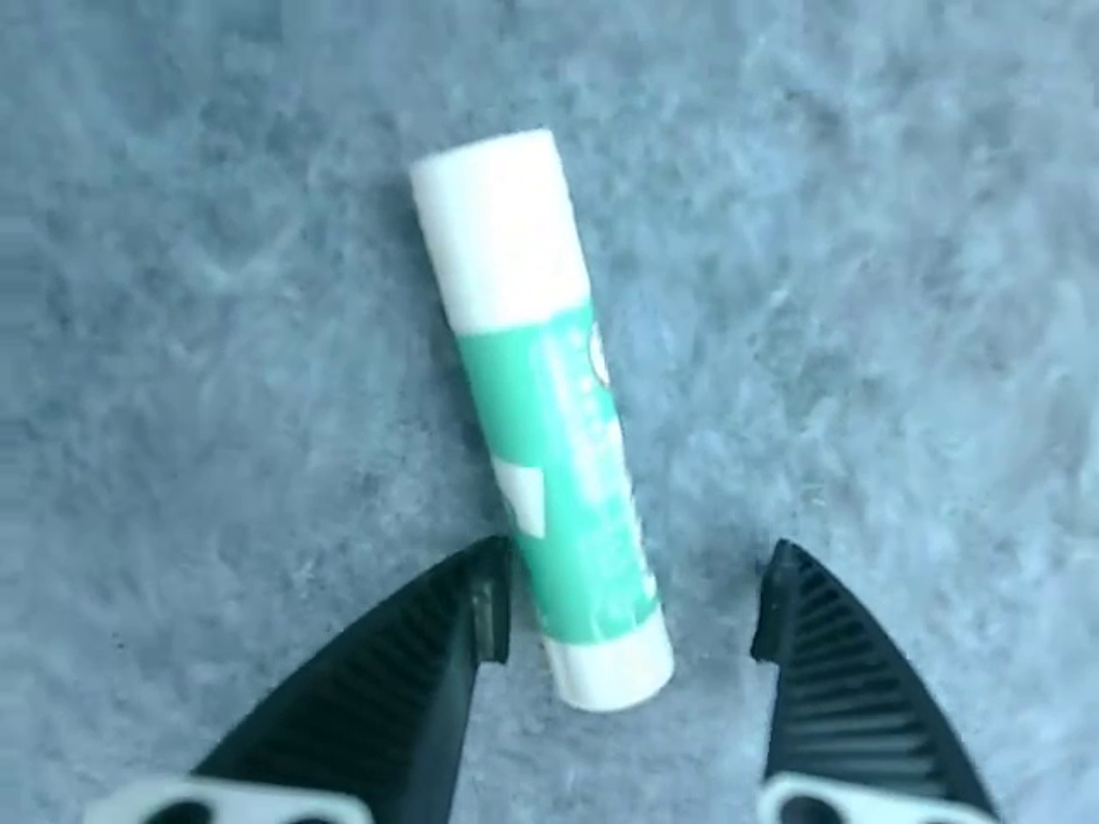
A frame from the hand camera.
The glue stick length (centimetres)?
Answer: 8.5 cm
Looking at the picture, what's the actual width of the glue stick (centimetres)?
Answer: 2.0 cm
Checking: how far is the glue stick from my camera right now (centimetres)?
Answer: 10.6 cm
